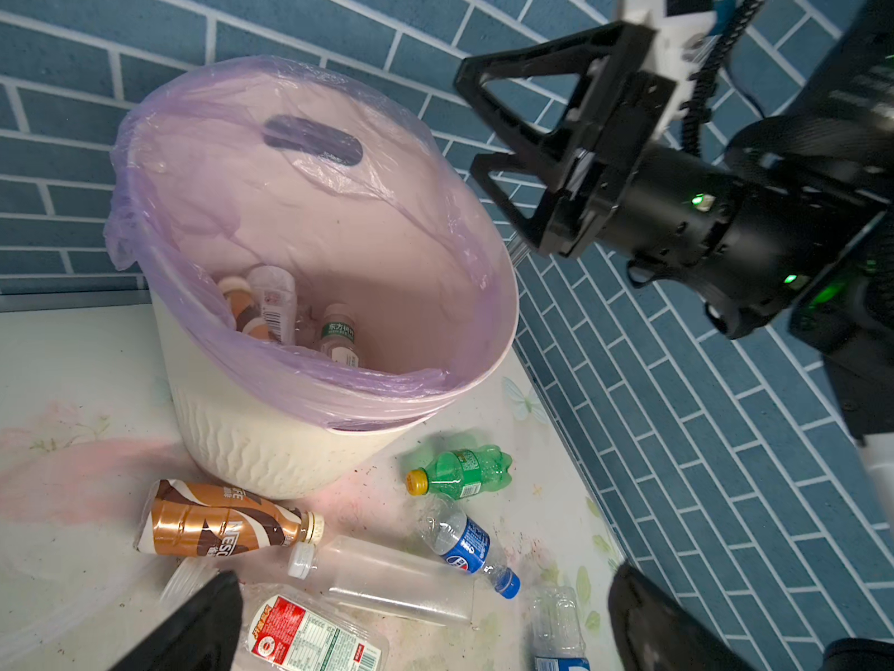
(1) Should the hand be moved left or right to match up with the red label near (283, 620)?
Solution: left
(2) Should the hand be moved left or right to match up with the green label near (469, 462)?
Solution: right
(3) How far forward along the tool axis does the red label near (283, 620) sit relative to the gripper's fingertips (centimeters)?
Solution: 14.5
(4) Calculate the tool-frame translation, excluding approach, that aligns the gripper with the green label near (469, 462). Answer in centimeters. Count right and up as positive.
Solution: (6.7, -25.1)
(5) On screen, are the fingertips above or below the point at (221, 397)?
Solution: below
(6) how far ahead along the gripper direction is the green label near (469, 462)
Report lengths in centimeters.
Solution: 34.1
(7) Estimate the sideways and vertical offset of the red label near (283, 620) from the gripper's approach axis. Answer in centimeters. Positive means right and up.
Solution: (-12.2, -25.0)
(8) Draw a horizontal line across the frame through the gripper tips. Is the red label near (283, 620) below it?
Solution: yes
